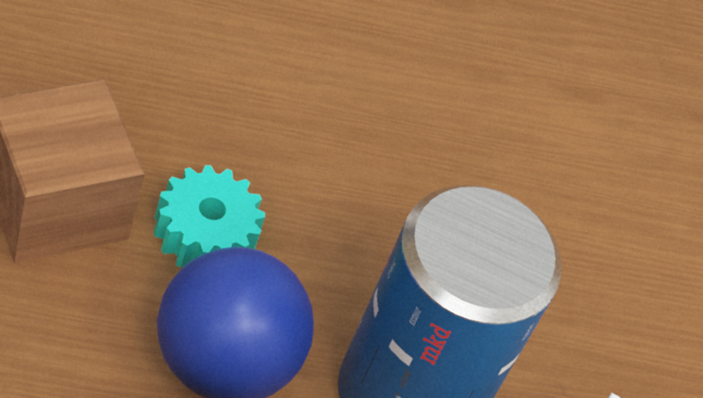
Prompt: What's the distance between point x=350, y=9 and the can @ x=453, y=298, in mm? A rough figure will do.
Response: 279 millimetres.

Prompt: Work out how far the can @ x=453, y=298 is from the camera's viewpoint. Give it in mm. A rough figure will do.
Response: 736 millimetres.

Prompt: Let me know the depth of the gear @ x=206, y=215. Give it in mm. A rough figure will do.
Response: 876 millimetres.

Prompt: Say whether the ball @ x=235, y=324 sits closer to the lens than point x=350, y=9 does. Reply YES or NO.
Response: YES.

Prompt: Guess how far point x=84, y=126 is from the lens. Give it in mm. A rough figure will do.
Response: 827 millimetres.

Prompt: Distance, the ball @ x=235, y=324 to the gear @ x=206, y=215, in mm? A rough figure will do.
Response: 110 millimetres.

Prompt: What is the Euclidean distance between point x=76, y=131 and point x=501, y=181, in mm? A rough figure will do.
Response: 222 millimetres.

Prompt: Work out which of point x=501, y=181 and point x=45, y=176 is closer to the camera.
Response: Point x=45, y=176.

